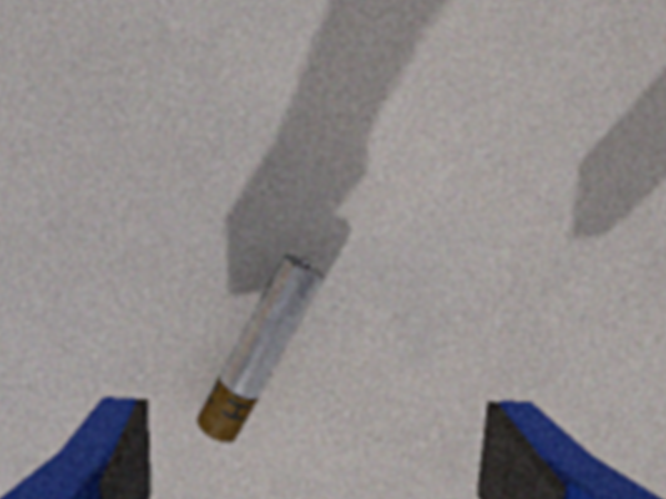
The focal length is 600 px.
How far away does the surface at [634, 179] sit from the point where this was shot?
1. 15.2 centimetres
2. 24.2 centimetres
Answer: 1. 15.2 centimetres
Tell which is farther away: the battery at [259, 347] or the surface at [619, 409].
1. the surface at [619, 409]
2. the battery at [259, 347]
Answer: 1. the surface at [619, 409]
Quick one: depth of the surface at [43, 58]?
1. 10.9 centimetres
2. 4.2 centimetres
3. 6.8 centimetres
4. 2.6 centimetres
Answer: 1. 10.9 centimetres
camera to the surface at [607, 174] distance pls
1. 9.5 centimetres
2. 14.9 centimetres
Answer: 2. 14.9 centimetres
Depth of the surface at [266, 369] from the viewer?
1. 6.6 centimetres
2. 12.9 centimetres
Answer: 2. 12.9 centimetres
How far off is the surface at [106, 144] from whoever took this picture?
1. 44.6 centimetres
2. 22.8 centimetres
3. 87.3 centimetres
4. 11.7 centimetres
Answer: 4. 11.7 centimetres
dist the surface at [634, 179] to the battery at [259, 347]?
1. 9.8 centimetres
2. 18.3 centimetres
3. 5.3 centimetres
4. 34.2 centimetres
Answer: 1. 9.8 centimetres
